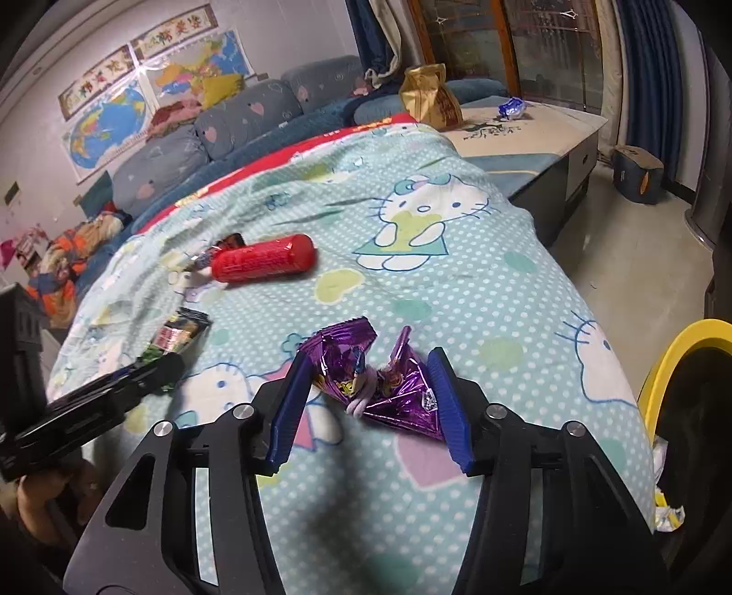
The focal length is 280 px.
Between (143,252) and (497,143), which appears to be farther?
(497,143)

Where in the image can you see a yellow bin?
(672, 361)

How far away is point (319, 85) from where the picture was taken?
86.74 inches

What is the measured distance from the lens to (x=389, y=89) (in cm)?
171.8

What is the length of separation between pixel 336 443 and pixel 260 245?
160mm

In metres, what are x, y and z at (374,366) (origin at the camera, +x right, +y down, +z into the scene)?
(0.004, 0.036, 0.134)

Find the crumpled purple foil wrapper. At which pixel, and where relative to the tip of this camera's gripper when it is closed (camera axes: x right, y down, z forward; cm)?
(393, 389), offset (1.0, 0.3, -2.1)

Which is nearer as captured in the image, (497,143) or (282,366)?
(282,366)

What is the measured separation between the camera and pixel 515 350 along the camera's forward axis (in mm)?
119

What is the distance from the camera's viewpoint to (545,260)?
159mm

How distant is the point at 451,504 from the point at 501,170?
0.645 m

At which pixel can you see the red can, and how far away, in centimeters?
[266, 258], 20.3 centimeters

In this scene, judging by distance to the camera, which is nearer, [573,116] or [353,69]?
[573,116]

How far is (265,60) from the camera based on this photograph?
2032mm

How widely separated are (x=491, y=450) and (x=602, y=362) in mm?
94

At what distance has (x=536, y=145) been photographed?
2.026ft

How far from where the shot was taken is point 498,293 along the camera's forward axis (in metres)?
0.144

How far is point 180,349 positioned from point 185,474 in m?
0.147

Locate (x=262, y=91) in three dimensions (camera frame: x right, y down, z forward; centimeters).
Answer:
(-96.4, -186.0, 201.2)

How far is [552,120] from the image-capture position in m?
0.772

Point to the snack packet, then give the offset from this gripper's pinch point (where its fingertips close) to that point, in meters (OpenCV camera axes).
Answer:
[180, 334], offset (-0.146, -0.003, 0.056)
